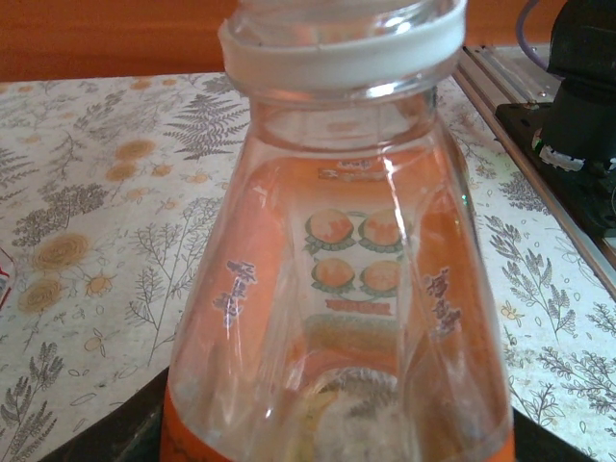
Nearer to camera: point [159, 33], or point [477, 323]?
Point [477, 323].
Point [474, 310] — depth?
232 millimetres.
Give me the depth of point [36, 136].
423 millimetres.
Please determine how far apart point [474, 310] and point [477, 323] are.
10 millimetres.
